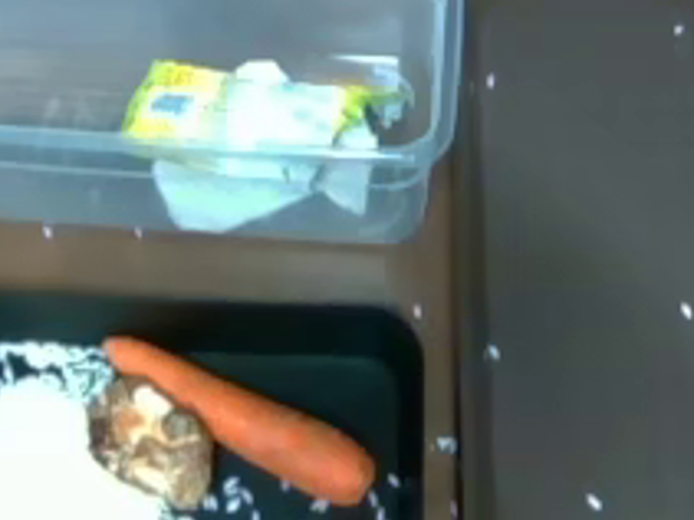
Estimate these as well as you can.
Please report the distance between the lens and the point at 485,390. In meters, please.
0.495 m
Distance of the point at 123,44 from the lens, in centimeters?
57.9 cm
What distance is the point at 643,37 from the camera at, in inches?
22.8 in
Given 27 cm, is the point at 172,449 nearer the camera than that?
nope
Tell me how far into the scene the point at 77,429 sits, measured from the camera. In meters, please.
0.488 m
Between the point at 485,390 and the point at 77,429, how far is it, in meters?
0.185 m
